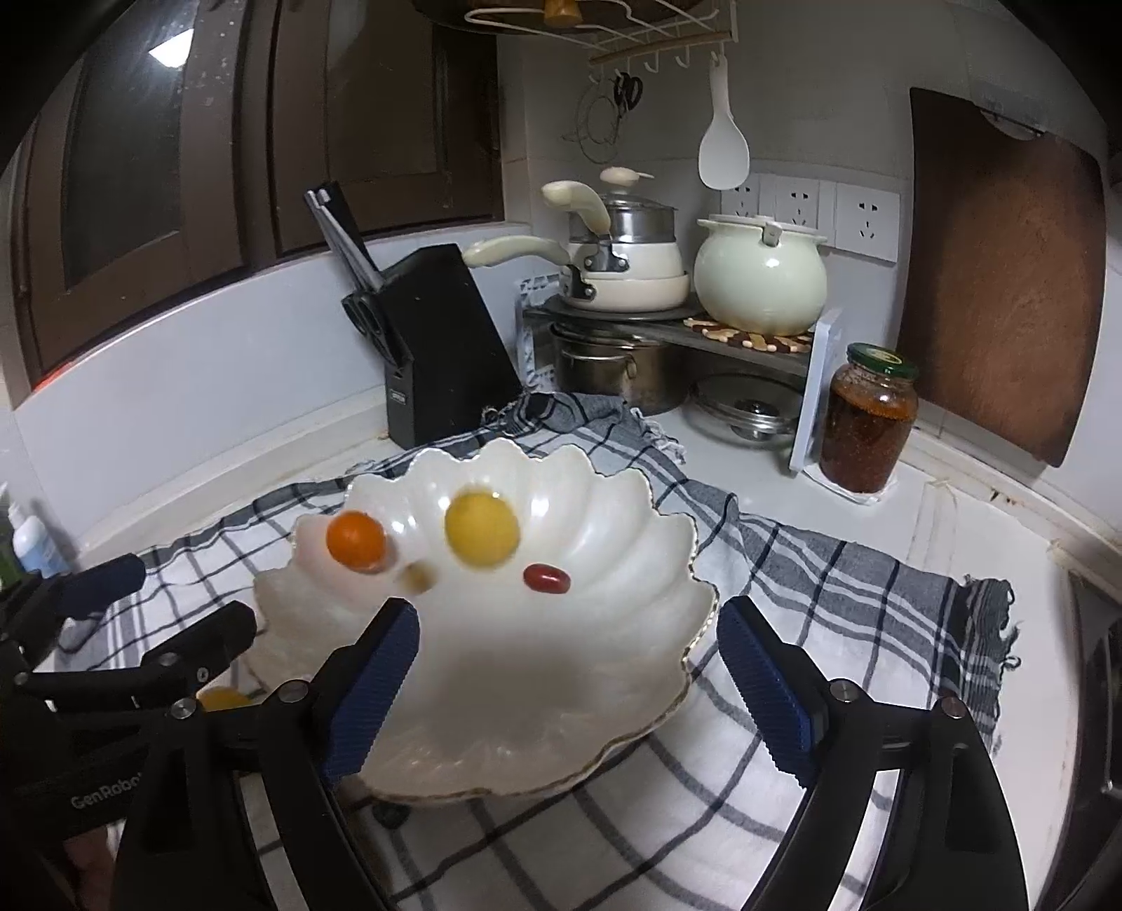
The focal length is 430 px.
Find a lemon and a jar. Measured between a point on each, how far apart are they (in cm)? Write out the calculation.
Lemon: at (481, 526), depth ≈ 30.3 cm
Jar: at (874, 403), depth ≈ 34.1 cm
Difference in the image plane ≈ 37.7 cm
Depth difference = 34.1 - 30.3 = 3.8 cm
Distance = √(difference in the image plane² + depth difference²) = √(37.7² + 3.8²) = 37.9 cm
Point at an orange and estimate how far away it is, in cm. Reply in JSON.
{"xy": [356, 539], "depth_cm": 27.9}
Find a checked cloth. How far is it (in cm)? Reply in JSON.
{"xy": [684, 817], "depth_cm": 17.1}
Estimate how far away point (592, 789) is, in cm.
19.0
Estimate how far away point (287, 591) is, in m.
0.24
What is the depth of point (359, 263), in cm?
34.7
